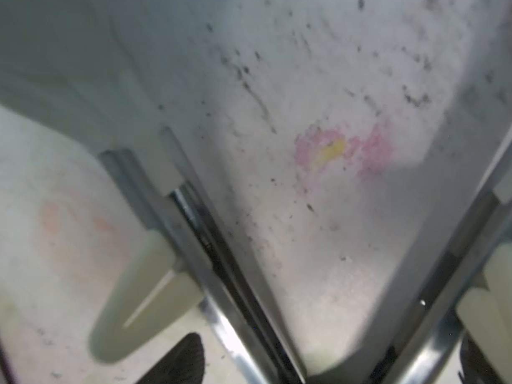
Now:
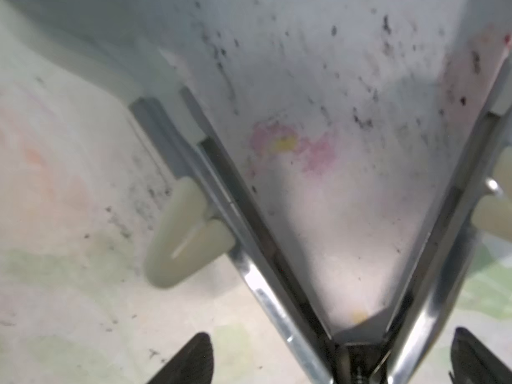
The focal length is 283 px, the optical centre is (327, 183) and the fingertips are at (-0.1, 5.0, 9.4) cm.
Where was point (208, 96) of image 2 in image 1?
[242, 121]
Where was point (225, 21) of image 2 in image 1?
[241, 35]
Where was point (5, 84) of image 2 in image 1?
[64, 164]
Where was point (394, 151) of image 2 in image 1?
[463, 123]
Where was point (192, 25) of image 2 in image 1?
[209, 51]
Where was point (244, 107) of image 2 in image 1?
[281, 122]
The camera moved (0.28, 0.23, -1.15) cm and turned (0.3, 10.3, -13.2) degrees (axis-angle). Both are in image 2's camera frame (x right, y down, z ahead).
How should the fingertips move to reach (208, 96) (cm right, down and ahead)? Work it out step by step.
Same point in image 1: (242, 121)
Lens distortion: small
With the camera's turn undone = (242, 121) rotated by (-0.3, -10.3, 13.2) degrees = (201, 93)
Shift in x = 201 - 208 = -7 px, too small to triangulate
Depth by eye: about 8.4 cm
Right of the camera: about -3.6 cm
Down from the camera: about -2.4 cm
Offset = (right, down, depth) - fingertips = (-3.6, -2.4, 8.4) - (-0.1, 5.0, 9.4) = (-3.5, -7.4, -1.0) cm
If I closed now, would that point be between the fingertips? no
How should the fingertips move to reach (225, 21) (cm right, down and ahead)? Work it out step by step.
Same point in image 1: (241, 35)
Lens distortion: small, but non-square pixels can throw off triangulation
Depth by eye: about 7.8 cm
Right of the camera: about -2.8 cm
Down from the camera: about -4.2 cm
Offset = (right, down, depth) - fingertips = (-2.8, -4.2, 7.8) - (-0.1, 5.0, 9.4) = (-2.7, -9.2, -1.6) cm
If I closed now, would that point be between the fingertips? no
